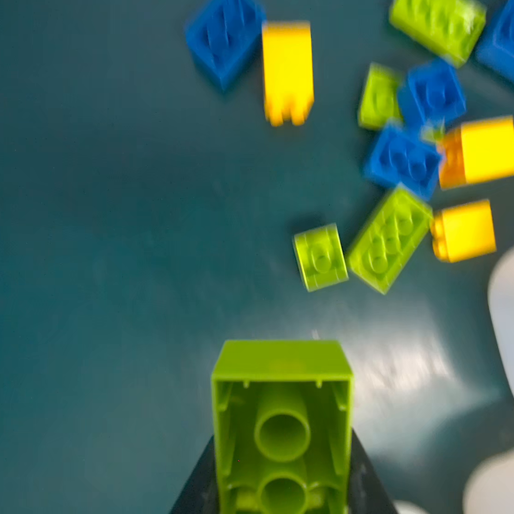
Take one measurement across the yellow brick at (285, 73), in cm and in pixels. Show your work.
Actual size ≈ 3.2 cm
Edges: (264, 74), (312, 72)
Size in pixels = sqrt((312 - 264)^2 + (74 - 72)^2) = 48 px
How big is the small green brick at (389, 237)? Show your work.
Actual size ≈ 6.8 cm
Edges: (362, 278), (417, 198)
Size in pixels = sqrt((417 - 362)^2 + (278 - 198)^2) = 97 px
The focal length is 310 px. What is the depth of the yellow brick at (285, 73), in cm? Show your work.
Distance = focal length * actual size / size in pixels = 310 * 3.2 / 48 = 20.7 cm
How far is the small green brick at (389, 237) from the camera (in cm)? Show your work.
Distance = focal length * actual size / size in pixels = 310 * 6.8 / 97 = 21.7 cm
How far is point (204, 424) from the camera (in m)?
0.250
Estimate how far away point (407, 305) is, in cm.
25.3
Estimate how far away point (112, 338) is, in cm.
24.0
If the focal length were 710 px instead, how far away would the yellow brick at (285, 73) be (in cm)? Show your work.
Distance = focal length * actual size / size in pixels = 710 * 3.2 / 48 = 47.3 cm
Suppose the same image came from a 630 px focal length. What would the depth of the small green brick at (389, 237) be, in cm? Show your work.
Distance = focal length * actual size / size in pixels = 630 * 6.8 / 97 = 44.2 cm
